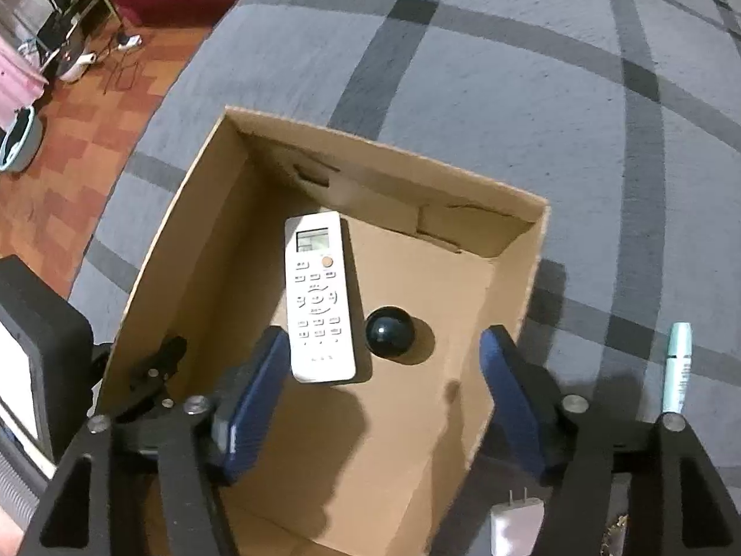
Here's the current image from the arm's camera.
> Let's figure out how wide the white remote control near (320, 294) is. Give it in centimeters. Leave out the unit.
5
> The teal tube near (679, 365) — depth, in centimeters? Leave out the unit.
23
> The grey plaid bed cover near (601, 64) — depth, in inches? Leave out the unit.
14
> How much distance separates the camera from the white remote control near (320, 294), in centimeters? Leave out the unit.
27
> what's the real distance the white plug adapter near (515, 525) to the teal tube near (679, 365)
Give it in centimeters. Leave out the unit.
19
